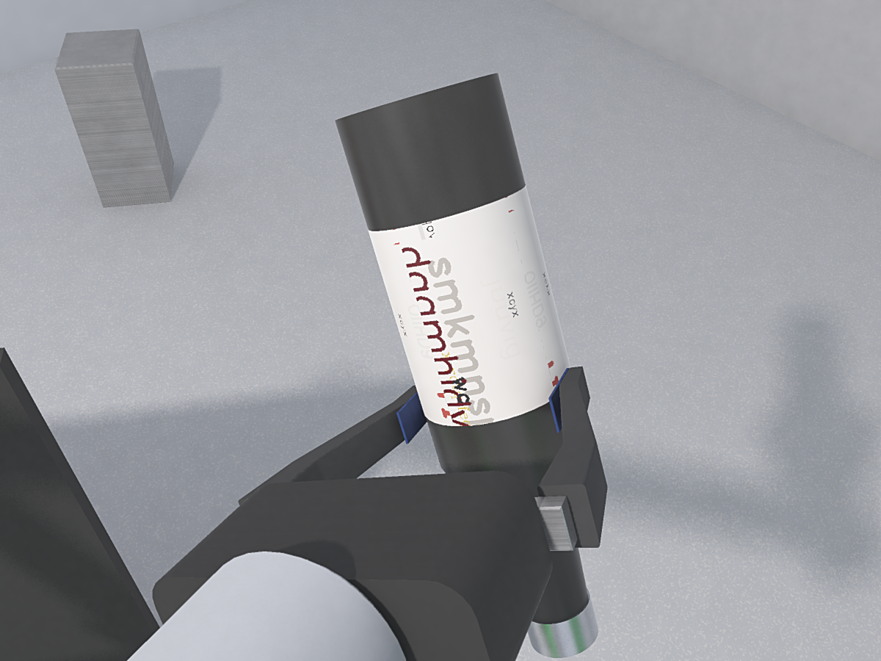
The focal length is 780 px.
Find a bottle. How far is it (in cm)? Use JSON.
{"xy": [471, 300], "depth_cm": 26.7}
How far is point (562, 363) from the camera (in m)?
0.290
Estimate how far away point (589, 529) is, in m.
0.207
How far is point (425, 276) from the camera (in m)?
0.268
